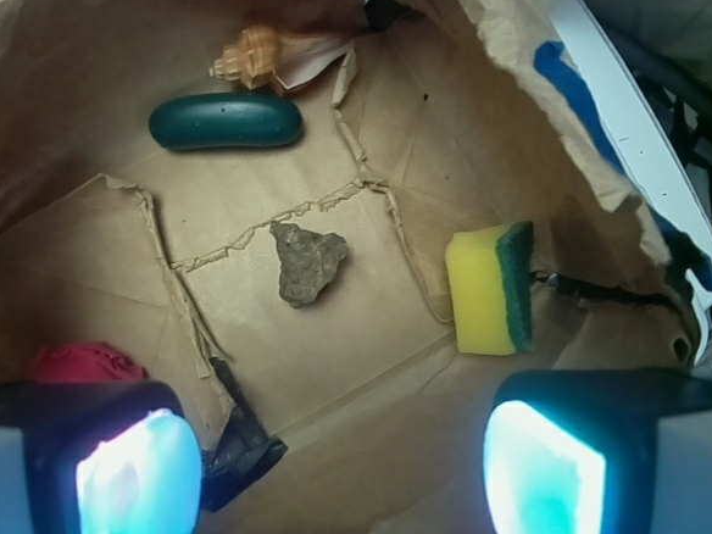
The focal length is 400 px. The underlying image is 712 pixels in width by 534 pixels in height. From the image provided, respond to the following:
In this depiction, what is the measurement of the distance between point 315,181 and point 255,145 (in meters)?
0.04

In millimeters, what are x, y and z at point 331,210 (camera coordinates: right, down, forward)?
(-12, -29, 202)

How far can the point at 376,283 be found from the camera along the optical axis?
0.20 metres

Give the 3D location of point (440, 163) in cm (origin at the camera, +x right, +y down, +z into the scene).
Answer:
(4.4, -5.4, 21.2)

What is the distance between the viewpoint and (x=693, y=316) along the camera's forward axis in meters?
0.09

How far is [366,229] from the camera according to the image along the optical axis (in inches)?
8.03

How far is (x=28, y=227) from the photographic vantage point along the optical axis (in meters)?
0.18

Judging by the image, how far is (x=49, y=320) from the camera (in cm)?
18.0

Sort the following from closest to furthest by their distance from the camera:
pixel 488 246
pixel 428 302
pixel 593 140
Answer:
pixel 593 140 < pixel 488 246 < pixel 428 302

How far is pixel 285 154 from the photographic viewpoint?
20.2 centimetres

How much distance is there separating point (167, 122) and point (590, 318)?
0.651 feet

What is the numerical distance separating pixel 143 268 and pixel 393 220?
0.414 feet

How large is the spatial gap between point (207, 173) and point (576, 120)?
0.16 m

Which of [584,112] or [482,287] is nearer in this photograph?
[584,112]

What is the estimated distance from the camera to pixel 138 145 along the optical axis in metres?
0.19

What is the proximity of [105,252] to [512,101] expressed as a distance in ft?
0.68

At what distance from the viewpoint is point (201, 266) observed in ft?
0.63

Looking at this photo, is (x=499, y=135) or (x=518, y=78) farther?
(x=499, y=135)

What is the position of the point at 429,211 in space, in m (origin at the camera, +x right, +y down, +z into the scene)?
(0.038, -0.028, 0.209)

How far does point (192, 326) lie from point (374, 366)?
0.09 meters

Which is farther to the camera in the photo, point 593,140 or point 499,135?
point 499,135

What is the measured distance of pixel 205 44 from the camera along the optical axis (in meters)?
0.18

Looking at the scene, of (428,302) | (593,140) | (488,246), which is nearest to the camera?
(593,140)
